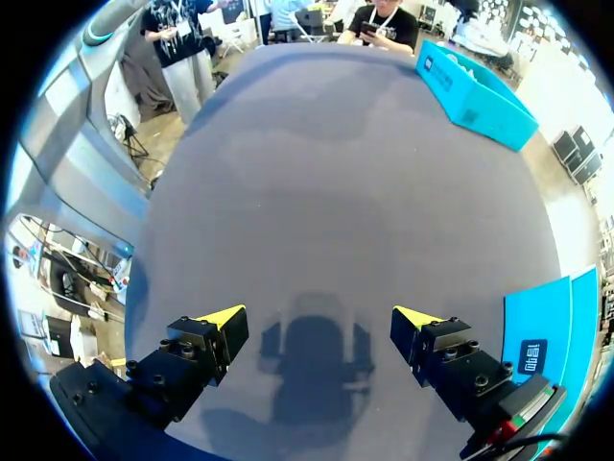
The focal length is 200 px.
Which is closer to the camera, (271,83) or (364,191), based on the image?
(364,191)

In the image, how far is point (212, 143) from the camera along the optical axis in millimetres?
326

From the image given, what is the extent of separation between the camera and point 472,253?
249 mm

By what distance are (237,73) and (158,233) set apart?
0.562m

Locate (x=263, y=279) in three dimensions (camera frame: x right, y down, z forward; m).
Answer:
(-0.070, 0.054, 0.237)

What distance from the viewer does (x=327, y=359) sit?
0.668ft

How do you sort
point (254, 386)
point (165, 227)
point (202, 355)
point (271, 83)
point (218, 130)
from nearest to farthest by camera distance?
point (202, 355) → point (254, 386) → point (165, 227) → point (218, 130) → point (271, 83)

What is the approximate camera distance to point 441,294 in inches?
9.01

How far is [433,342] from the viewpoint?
6.1cm

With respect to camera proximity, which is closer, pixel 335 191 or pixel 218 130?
pixel 335 191

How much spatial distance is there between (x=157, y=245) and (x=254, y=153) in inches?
8.94

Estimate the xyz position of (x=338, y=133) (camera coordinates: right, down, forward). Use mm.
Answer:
(32, -185, 329)

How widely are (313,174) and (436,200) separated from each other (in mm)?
198

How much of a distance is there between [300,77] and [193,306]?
573 mm

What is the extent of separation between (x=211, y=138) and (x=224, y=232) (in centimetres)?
22.3

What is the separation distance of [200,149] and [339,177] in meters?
0.279

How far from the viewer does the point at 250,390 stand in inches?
7.29

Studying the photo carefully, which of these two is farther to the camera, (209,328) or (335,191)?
(335,191)

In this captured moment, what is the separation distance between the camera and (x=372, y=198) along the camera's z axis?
279mm

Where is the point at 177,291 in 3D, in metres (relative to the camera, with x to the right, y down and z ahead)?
(-0.204, 0.079, 0.227)

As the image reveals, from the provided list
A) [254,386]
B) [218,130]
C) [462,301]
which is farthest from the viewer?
[218,130]

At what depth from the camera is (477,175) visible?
1.004 ft

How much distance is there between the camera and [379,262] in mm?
246
